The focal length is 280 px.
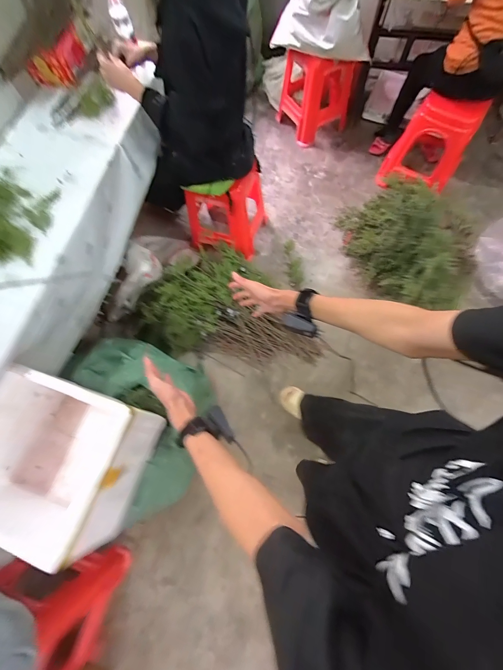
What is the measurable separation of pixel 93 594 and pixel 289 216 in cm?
202.8

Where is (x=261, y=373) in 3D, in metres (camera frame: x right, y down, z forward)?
(0.050, 0.200, 1.446)

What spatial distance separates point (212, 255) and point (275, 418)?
878 mm

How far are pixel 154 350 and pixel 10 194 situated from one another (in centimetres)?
72.6

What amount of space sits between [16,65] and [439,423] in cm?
174.9

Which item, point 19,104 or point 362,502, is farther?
point 19,104

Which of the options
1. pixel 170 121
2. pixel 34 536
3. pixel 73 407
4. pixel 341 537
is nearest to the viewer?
pixel 341 537

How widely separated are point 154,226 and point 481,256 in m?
1.788

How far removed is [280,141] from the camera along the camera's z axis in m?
1.896

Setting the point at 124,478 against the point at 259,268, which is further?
the point at 259,268

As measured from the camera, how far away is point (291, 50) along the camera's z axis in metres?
1.578

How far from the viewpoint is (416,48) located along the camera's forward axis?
1.589m

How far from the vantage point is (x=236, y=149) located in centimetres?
108.4

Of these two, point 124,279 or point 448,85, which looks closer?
point 124,279

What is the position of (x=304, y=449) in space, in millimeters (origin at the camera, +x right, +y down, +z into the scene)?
(255, 552, 1341)

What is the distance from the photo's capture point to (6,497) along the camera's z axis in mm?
789

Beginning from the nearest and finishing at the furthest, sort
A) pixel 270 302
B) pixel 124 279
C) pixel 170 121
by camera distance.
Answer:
pixel 270 302 < pixel 170 121 < pixel 124 279

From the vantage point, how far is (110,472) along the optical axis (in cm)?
75.2

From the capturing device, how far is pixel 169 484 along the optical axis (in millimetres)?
1065

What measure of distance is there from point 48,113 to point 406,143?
1.672 meters

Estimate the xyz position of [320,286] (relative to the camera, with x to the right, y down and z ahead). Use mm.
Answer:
(398, -277, 1611)

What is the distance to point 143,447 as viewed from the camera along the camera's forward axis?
93.4 cm

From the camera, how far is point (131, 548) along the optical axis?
47.92 inches
